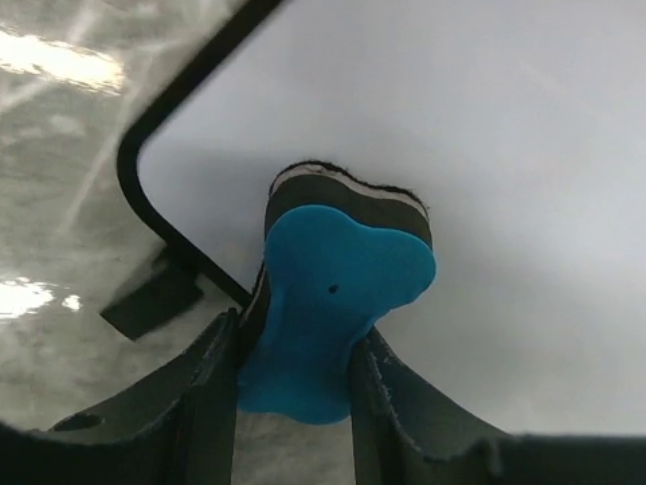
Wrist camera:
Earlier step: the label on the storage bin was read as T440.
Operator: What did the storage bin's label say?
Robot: T440
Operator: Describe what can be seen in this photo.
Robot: A dark gripper holds an eraser with a blue top over a white board with a black edge. A shiny grey surface with bright reflections shows beyond the board's edge.
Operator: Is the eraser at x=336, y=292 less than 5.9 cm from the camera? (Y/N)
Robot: N.
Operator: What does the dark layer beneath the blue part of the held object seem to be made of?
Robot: Felt or foam
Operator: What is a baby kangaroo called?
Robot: A joey
